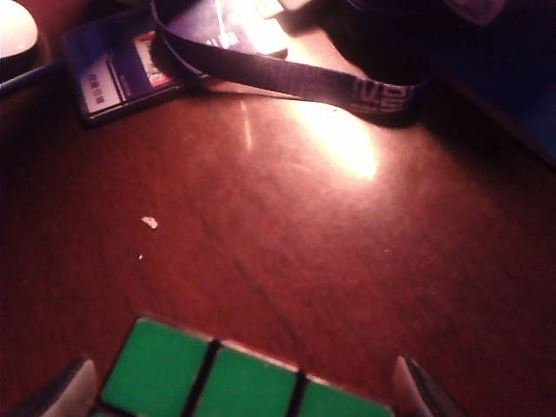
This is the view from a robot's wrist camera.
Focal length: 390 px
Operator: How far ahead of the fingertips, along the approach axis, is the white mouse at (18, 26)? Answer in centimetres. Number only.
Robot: 16.7
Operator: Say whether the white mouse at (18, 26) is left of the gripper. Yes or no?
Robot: Yes.
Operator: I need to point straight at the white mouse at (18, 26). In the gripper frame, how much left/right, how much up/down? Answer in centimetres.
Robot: left 13.7, up 5.4
